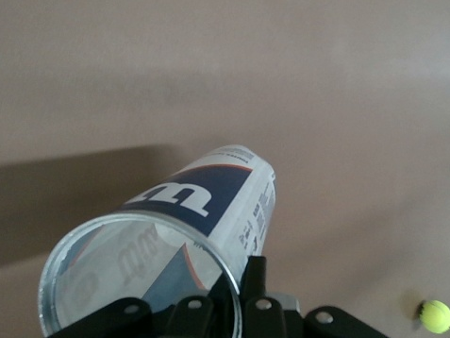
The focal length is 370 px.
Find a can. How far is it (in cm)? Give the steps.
Pixel: (191, 229)
Edge pixels: (78, 226), (245, 263)
Size in the image = √((245 − 78)² + (263 − 226)²) = 171 px
Physical size ≈ 6.6 cm
Depth = focal length × physical size / size in the image = 370 × 6.6 / 171 = 14.3 cm
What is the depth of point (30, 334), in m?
0.296
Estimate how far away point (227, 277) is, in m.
0.130
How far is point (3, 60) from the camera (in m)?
0.259
